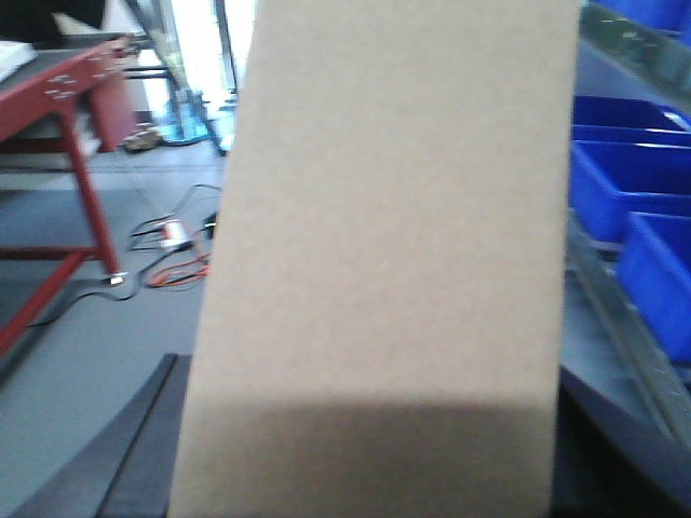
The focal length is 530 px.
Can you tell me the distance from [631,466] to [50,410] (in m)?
1.541

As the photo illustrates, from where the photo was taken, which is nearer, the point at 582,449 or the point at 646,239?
the point at 582,449

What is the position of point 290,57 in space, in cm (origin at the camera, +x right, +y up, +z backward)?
(-0.8, 2.8, -8.2)

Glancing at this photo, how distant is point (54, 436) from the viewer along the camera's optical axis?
4.186ft

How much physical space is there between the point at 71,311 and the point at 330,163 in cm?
187.0

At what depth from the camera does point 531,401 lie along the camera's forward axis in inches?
2.78

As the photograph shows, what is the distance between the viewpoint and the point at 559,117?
0.258ft

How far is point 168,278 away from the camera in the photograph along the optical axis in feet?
6.009

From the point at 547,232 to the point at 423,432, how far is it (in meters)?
0.032

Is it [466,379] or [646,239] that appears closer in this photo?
[466,379]

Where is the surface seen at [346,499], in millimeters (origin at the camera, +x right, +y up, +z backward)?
(0, -35, -73)

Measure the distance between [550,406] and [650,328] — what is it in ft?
3.632

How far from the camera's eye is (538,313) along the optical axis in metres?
0.073

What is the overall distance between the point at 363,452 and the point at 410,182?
0.124ft

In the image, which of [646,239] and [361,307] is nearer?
[361,307]

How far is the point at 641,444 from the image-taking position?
73 millimetres

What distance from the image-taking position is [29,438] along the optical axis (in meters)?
1.276

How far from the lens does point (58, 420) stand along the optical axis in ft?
4.310

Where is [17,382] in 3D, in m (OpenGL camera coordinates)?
(-0.875, -0.379, -1.437)

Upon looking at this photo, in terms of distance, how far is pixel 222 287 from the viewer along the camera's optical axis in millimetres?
76

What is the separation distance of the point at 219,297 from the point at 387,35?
0.046m
